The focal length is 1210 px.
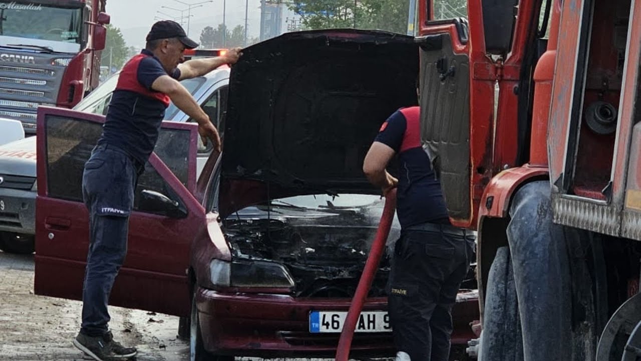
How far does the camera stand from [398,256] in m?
6.16

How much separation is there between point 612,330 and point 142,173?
15.2ft

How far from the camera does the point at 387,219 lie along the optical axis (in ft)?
20.6

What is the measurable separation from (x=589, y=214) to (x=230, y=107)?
4356 mm

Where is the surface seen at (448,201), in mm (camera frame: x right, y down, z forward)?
(541, 88, 5117)

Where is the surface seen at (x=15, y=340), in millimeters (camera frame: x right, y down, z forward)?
(-1944, 1018, 7750)

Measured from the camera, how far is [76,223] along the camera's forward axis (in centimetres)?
755

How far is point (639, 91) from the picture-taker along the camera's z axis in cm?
316

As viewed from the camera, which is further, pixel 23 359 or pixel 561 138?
pixel 23 359

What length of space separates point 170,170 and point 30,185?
12.8ft

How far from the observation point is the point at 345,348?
20.6 ft

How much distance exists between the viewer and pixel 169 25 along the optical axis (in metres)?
7.24

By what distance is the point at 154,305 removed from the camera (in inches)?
287

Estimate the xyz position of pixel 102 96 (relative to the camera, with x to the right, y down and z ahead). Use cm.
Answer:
(-189, -73, 1054)

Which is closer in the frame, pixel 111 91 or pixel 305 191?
pixel 305 191

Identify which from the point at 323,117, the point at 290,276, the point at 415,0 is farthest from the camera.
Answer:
the point at 323,117

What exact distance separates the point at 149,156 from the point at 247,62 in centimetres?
83

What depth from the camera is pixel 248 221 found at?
768cm

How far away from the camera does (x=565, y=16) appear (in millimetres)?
3779

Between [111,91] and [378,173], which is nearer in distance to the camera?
[378,173]

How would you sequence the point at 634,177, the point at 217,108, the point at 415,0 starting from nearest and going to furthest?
1. the point at 634,177
2. the point at 415,0
3. the point at 217,108

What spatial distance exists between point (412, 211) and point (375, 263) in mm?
334

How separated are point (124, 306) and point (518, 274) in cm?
409
